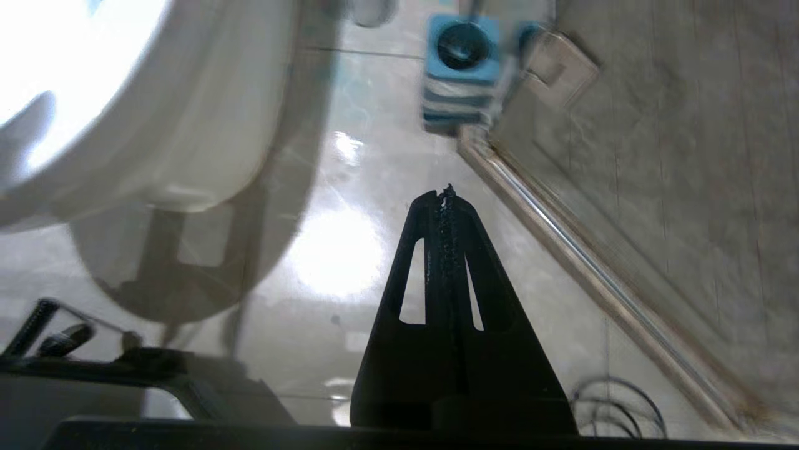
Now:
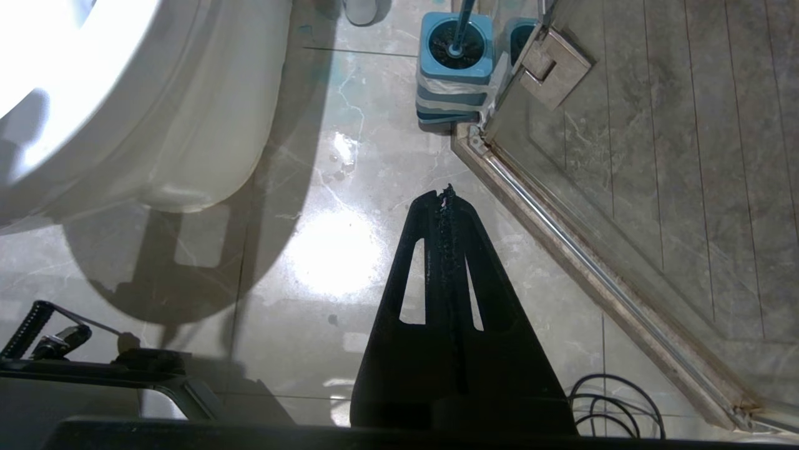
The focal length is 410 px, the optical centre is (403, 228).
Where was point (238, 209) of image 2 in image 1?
[241, 209]
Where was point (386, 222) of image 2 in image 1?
[389, 222]
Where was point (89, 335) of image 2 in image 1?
[94, 333]
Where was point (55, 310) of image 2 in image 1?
[60, 307]
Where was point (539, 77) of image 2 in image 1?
[547, 81]
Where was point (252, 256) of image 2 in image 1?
[255, 256]
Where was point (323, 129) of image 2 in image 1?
[328, 129]
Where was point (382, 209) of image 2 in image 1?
[385, 210]
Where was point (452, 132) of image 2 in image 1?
[457, 134]
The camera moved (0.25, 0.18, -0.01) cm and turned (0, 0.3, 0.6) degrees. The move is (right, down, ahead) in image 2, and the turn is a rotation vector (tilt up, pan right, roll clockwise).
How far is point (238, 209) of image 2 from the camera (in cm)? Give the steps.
In image 1: (241, 209)
Lens distortion: small
Without the rotation = (241, 209) rotated by (0, -0.3, -0.6) degrees = (238, 211)
Disparity in y = 211 - 209 = 2 px, too small to triangulate
Depth ~ 66.8 cm
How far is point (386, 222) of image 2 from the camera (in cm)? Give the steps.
In image 1: (389, 222)
Lens distortion: small
Without the rotation = (389, 222) rotated by (0, -0.3, -0.6) degrees = (387, 222)
Disparity in x = 387 - 386 = 1 px, too small to triangulate
Depth ~ 68.6 cm
